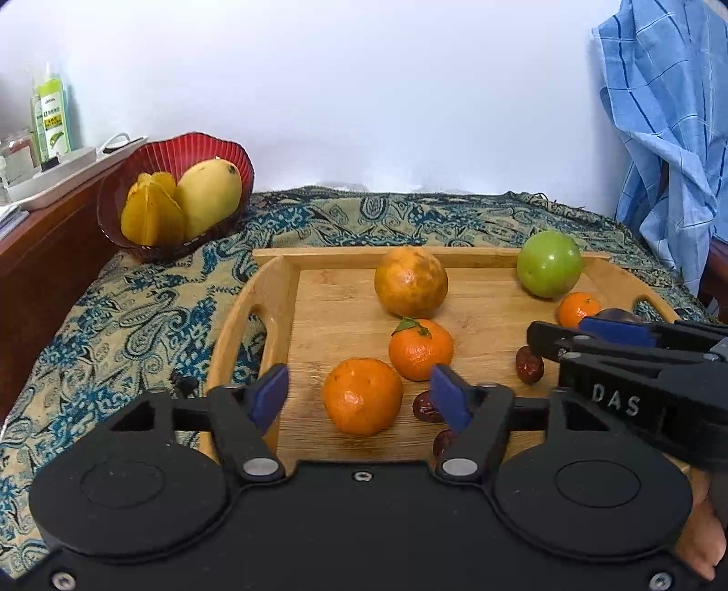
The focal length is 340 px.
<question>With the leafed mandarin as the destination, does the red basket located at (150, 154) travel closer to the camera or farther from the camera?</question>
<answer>closer</answer>
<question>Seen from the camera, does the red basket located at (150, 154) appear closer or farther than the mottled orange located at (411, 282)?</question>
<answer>farther</answer>
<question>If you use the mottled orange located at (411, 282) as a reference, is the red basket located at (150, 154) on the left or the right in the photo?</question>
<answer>left</answer>
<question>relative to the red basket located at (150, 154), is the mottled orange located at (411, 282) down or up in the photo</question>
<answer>down</answer>
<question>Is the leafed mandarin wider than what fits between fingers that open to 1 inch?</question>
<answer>Yes.</answer>
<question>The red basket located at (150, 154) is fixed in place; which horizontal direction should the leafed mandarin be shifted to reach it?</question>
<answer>left</answer>
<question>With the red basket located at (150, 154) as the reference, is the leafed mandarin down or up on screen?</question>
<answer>down</answer>
